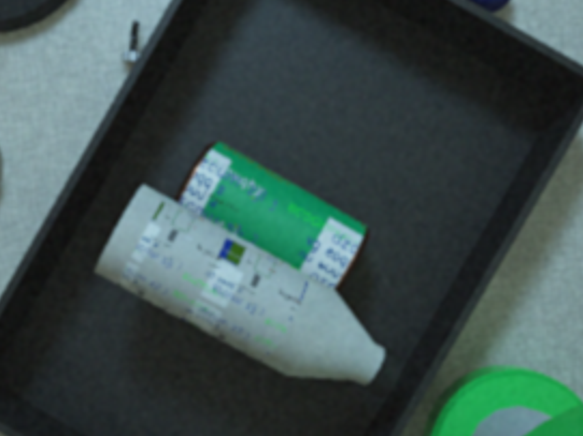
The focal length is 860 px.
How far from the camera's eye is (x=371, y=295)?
0.610 meters

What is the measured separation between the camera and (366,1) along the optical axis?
621 mm

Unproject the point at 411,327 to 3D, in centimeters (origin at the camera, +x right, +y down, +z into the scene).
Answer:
(8.5, 7.8, 61.0)

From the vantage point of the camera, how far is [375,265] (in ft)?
2.006

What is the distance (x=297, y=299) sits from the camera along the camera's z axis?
1.651 feet

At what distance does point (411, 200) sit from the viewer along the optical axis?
0.615m

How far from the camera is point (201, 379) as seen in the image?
604mm

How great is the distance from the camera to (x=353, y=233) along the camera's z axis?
0.555 metres

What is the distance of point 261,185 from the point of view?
55.2cm

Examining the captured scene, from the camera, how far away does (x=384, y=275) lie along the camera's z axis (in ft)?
2.005
